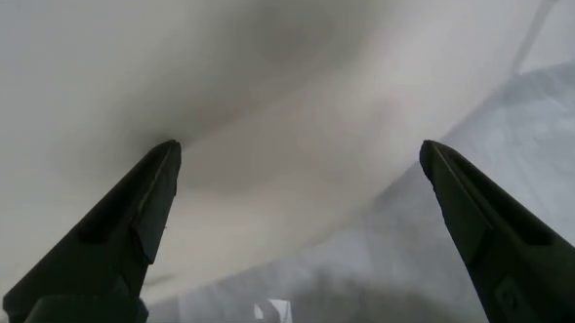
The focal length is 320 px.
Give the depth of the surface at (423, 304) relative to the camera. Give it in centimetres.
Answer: 61.4 cm, roughly.
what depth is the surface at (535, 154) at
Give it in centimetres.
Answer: About 56.3 cm.
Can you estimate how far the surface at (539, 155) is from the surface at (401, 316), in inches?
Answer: The distance is about 15.1 in.
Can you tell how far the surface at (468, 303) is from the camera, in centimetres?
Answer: 57.7 cm.
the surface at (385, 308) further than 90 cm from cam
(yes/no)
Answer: no
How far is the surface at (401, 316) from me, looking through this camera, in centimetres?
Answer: It's about 62.8 cm away.
